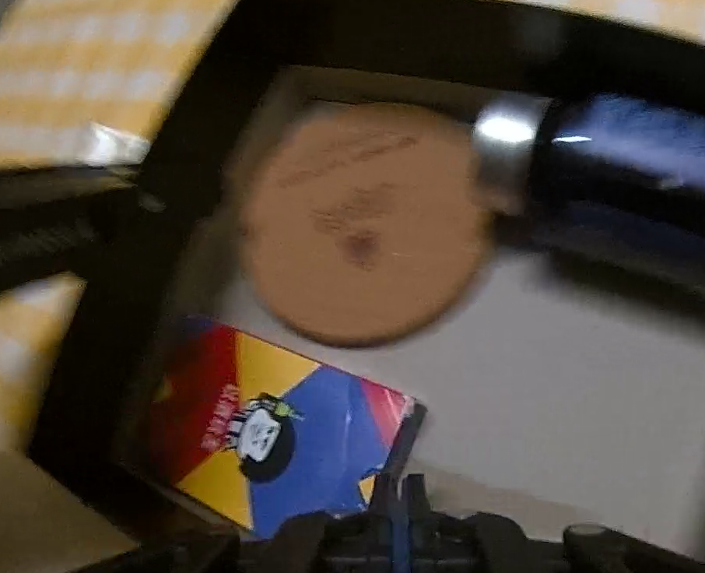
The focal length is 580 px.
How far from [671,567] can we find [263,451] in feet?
0.44

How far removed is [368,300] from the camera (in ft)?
0.63

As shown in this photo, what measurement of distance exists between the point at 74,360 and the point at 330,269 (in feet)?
0.31

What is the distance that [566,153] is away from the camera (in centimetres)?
14.5

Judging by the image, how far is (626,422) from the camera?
0.521ft

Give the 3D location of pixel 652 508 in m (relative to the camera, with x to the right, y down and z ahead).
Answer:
(0.089, 0.065, 0.147)

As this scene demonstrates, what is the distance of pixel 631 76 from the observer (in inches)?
5.73

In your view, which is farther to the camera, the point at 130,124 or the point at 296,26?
the point at 130,124

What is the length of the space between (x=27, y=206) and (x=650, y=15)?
0.24 m

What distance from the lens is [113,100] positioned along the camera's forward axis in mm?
292

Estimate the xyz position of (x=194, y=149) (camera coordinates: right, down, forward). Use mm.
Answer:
(-57, -50, 200)

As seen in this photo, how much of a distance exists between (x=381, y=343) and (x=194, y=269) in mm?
77

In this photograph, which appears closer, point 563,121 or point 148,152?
point 563,121

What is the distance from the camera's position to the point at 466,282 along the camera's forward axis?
187 millimetres

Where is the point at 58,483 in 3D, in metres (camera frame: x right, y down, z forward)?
(-0.104, 0.066, 0.175)

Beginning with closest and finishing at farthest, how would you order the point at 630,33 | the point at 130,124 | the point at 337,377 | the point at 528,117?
the point at 630,33 < the point at 528,117 < the point at 337,377 < the point at 130,124

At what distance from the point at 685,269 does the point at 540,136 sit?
55mm

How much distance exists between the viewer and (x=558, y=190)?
0.488ft

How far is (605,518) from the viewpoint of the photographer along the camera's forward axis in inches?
5.95

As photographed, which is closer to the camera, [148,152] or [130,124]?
[148,152]

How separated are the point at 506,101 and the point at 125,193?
0.378ft

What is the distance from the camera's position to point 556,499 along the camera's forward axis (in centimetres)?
15.8

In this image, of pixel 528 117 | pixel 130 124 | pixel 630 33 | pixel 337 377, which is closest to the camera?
pixel 630 33
